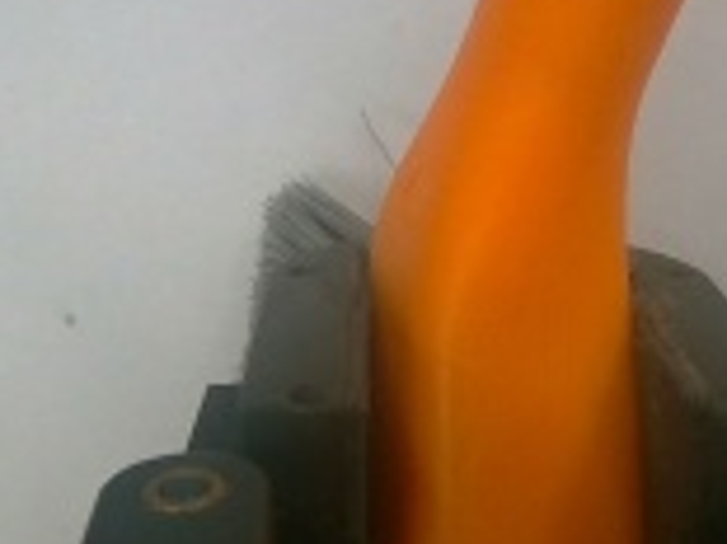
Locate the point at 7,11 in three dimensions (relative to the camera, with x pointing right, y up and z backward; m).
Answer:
(-0.060, 0.044, -0.179)

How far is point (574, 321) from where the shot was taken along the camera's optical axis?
3.28 inches

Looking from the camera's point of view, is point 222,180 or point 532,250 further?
point 222,180

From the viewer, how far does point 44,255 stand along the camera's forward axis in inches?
6.45

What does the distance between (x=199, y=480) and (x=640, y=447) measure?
0.120 ft

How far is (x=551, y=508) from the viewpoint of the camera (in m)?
0.080

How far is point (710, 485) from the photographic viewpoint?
0.073 m

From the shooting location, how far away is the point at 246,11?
16.6 centimetres

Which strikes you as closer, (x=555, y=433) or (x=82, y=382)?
(x=555, y=433)

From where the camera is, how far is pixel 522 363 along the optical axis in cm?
8.2

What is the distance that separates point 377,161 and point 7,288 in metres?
0.062

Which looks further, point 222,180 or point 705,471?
point 222,180

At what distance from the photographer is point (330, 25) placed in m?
0.161

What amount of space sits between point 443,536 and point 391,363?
1.6 centimetres

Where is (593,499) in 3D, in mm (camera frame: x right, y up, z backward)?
(19, -19, -81)

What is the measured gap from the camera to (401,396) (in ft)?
0.278

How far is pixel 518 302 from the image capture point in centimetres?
8.2

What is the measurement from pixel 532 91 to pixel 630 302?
21 mm

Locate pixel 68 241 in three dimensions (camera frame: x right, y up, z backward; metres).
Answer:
(-0.046, 0.005, -0.163)

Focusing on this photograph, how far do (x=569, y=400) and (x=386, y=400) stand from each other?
1.5cm

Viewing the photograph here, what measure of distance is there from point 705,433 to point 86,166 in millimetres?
119
